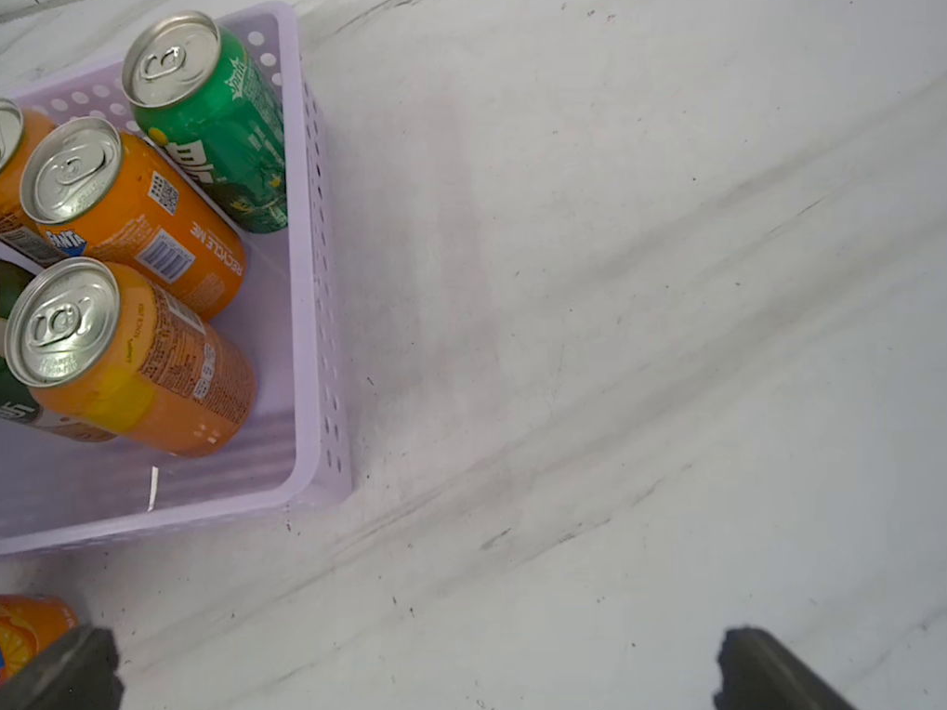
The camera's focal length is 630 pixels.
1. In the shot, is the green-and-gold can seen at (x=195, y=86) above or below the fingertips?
above
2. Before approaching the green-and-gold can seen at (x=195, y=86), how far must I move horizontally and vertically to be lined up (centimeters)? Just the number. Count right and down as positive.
-10.6, -4.3
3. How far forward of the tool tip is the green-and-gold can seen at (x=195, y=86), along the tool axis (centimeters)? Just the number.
24.0
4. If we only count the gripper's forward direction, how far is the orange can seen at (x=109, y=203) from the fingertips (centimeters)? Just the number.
21.0
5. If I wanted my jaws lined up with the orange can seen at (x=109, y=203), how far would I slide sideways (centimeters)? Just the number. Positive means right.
-14.3
